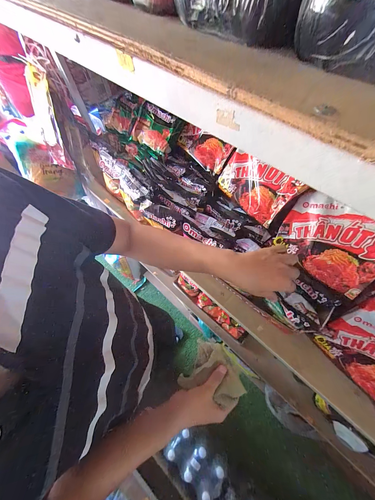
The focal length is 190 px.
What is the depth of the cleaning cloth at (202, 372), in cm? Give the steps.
Edge pixels: (180, 374), (238, 402)
Physical span ~ 12.8 cm
Apparent span = sqrt((238 - 180)**2 + (402 - 374)**2) = 64 px
Distance from the camera = focal length * physical span / apparent span = 190 * 12.8 / 64 = 38.0 cm
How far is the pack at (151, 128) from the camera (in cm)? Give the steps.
Edge pixels: (132, 128), (171, 149)
Physical span ~ 12.0 cm
Apparent span = sqrt((171 - 132)**2 + (149 - 128)**2) = 44 px
Distance from the camera = focal length * physical span / apparent span = 190 * 12.0 / 44 = 51.8 cm
